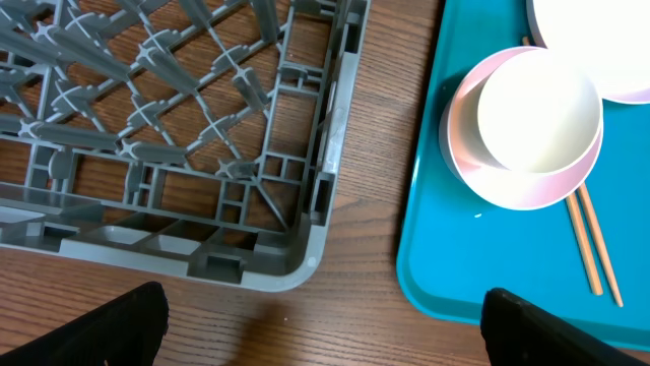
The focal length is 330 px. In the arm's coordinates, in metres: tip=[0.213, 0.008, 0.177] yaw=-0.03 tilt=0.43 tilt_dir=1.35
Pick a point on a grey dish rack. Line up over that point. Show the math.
Grey dish rack: pixel (53, 224)
Spot straight below the gripper: (310, 242)
Error right in the image ≈ -0.152 m
Error up in the image ≈ 0.004 m
Image right, in the arm's axes = (cos(yaw), sin(yaw)) = (cos(-0.03), sin(-0.03)) = (1.000, -0.030)
Image up, in the arm's axes = (-sin(yaw), cos(yaw)) = (0.030, 1.000)
Move = error right × image right + error up × image up = -0.152 × (1.000, -0.030) + 0.004 × (0.030, 1.000) = (-0.152, 0.009) m
New position = tip + move = (0.213, 0.008) + (-0.152, 0.009) = (0.061, 0.017) m
Length of the move = √((-0.152)² + 0.009²) = 0.152 m
Lined up before the move (within 0.02 m)? 0.152 ≥ 0.02, so no
